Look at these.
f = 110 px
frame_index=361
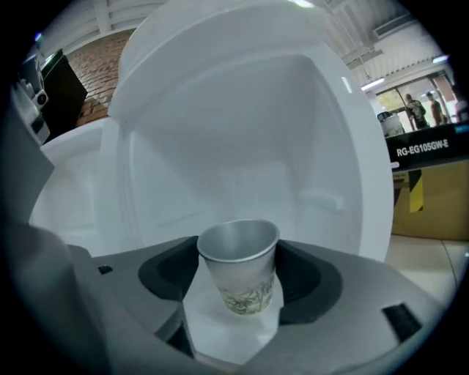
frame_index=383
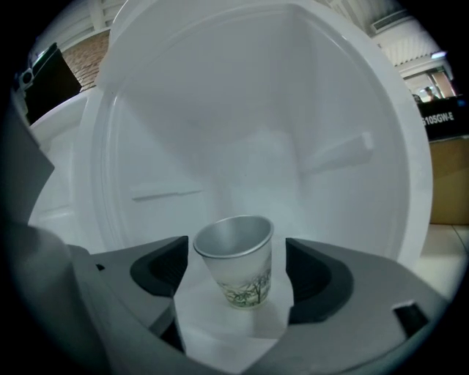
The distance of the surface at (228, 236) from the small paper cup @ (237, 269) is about 1.7 in.
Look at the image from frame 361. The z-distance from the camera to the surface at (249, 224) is 3.9 in.
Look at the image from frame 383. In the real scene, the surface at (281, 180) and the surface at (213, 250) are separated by 6.9 in, point to point.
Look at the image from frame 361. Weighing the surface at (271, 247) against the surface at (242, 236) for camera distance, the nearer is the surface at (271, 247).
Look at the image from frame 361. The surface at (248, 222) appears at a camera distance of 3.9 in.
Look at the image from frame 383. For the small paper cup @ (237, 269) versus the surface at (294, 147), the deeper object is the surface at (294, 147).
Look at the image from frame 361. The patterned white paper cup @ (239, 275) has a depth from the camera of 2.3 in.
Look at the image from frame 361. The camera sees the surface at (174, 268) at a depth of 2.0 in.
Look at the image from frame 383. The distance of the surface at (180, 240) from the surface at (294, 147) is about 8.9 in.
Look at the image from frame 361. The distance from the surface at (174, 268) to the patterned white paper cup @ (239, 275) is 1.6 in.
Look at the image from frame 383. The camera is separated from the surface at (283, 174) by 8.1 in.
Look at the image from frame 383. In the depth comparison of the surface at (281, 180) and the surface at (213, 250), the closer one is the surface at (213, 250).
